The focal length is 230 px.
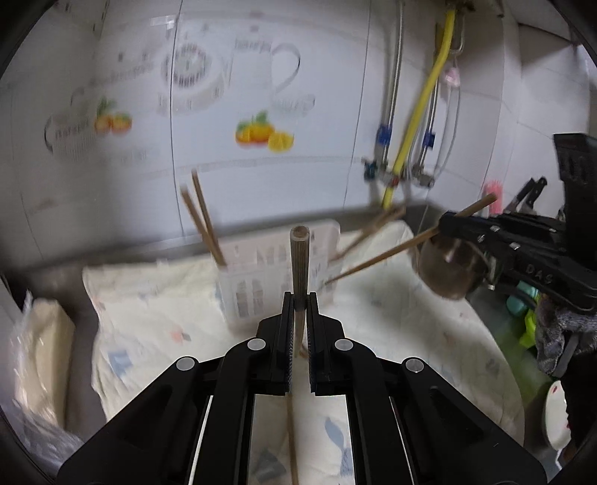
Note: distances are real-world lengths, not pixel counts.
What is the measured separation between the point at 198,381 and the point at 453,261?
2.042 ft

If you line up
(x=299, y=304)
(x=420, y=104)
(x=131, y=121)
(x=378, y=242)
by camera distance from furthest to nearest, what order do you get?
(x=378, y=242) → (x=420, y=104) → (x=131, y=121) → (x=299, y=304)

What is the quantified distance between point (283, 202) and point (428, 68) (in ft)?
1.615

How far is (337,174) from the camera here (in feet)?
1.455

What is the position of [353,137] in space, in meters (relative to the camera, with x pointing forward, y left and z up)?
(0.411, -0.102, 0.202)

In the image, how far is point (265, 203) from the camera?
408mm

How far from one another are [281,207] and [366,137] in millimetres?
226

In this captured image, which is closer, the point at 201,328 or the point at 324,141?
the point at 201,328

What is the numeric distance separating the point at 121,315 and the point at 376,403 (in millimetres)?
423

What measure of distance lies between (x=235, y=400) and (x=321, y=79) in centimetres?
41.9

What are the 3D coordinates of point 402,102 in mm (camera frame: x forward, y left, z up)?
(403, -222, 305)

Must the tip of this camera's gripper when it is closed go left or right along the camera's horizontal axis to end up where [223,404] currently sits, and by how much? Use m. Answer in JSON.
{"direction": "left", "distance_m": 0.021}

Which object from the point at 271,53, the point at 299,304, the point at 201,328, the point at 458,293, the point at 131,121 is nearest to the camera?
the point at 299,304

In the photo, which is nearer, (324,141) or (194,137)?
(194,137)

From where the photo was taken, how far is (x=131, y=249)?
1.008 ft

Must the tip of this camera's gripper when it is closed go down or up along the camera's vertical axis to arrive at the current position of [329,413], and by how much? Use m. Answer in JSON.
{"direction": "down", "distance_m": 0.194}

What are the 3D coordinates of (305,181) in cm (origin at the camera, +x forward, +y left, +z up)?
(42.2, -0.8, 11.1)

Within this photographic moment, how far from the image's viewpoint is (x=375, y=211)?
520 mm

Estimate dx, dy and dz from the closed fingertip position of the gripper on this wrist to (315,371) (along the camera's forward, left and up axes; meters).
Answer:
(-0.060, -0.005, -0.010)

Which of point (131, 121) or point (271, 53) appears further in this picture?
point (271, 53)

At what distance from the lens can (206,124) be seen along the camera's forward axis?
288mm

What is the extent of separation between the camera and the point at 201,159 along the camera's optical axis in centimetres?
31.5

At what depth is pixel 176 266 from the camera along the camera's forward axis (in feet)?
1.100

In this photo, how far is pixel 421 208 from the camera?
1.963 feet

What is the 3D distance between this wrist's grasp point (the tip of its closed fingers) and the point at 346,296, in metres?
0.321

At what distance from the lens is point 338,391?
2.65 inches

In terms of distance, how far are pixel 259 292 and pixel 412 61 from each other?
0.566 meters
